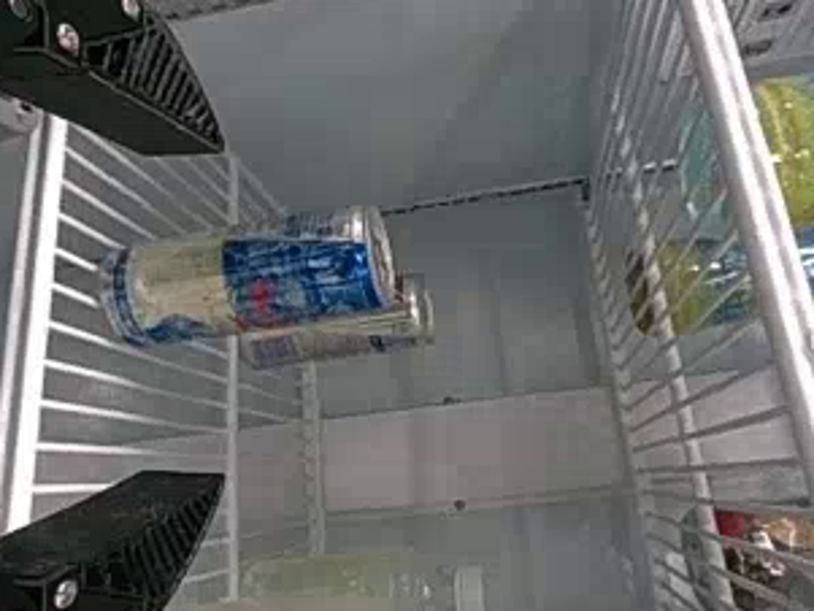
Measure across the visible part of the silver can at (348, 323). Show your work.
Physical size ≈ 13.3 cm
Edges: (243, 345), (431, 307)
Apparent size = √((431 - 243)² + (345 - 307)²) = 192 px
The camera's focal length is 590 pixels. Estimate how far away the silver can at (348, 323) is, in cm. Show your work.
Depth = focal length × physical size / apparent size = 590 × 13.3 / 192 = 40.9 cm
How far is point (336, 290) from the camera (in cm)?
26.6
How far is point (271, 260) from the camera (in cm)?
26.4
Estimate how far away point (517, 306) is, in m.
0.568
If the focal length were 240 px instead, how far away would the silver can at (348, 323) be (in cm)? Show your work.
Depth = focal length × physical size / apparent size = 240 × 13.3 / 192 = 16.6 cm
